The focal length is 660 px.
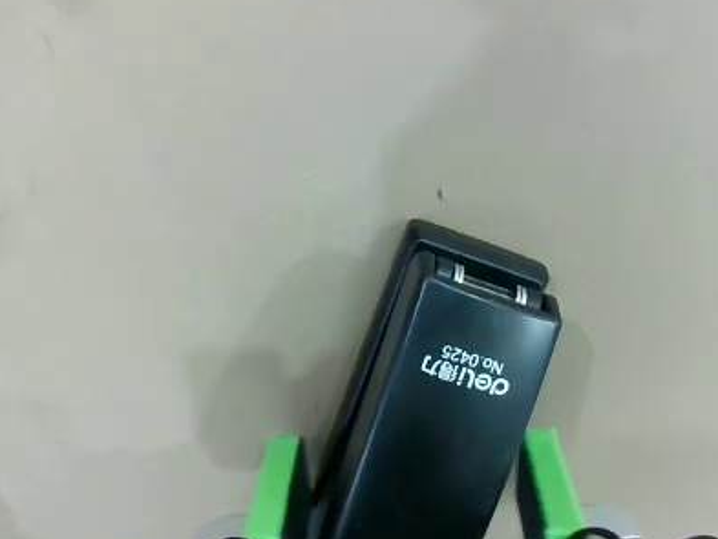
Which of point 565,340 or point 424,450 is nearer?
point 424,450

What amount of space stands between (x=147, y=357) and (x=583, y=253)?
107 mm

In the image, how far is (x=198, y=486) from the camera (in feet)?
0.561

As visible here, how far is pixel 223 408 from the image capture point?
16.1 cm

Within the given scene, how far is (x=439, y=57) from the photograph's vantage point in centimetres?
13.0

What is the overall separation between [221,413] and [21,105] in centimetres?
9.0

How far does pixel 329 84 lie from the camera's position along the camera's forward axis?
0.437ft

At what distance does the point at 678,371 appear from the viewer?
0.149 metres

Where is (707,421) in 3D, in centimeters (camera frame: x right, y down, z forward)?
(9.1, 4.0, 15.3)

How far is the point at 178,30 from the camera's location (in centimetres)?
13.1

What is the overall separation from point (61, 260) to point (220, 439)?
0.198ft

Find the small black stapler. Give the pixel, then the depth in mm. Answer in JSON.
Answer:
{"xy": [443, 433], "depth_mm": 115}

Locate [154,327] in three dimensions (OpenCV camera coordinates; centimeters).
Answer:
(-5.0, 1.4, 15.5)

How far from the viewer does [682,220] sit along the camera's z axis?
0.137 m

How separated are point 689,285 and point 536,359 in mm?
55

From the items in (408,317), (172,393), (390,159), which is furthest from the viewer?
(172,393)

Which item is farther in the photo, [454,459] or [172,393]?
[172,393]

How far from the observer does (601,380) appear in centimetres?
15.1
